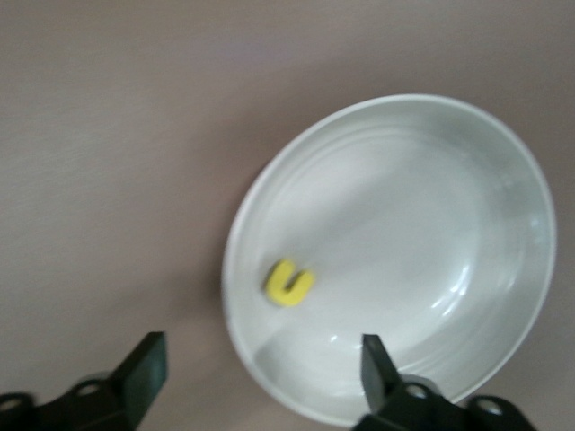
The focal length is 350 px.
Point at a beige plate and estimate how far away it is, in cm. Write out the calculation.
Pixel: (504, 180)
Edge pixels: (223, 293), (554, 219)
Size in pixels = sqrt((554 - 223)^2 + (293 - 219)^2) = 339 px
Actual size: about 19.7 cm
Distance from the camera = focal length * actual size / size in pixels = 350 * 19.7 / 339 = 20.3 cm
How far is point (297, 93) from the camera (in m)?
0.19
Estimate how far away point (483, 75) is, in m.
0.20
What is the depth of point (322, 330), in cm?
21.5
